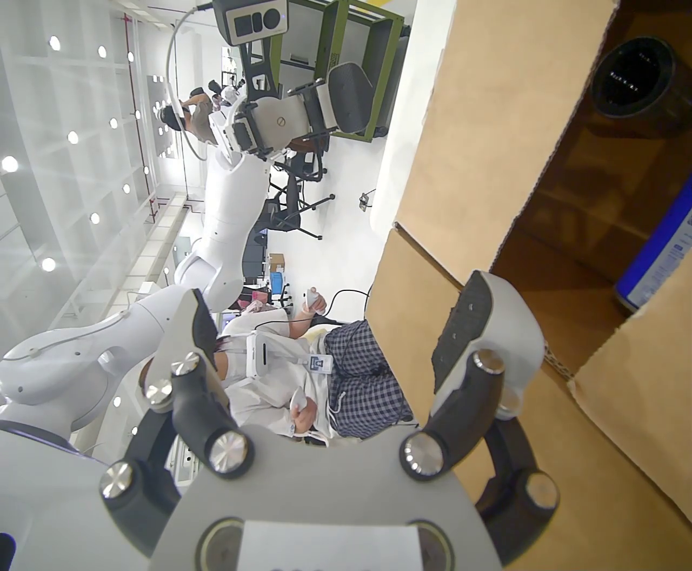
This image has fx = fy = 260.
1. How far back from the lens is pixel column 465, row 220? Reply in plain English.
About 16.8 cm from the camera.
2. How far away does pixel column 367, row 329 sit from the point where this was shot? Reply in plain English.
Pixel column 367, row 329 sits about 84.4 cm away.
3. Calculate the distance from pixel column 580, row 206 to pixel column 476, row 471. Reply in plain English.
~24.3 cm
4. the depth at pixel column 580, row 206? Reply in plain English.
Pixel column 580, row 206 sits about 22.3 cm away.
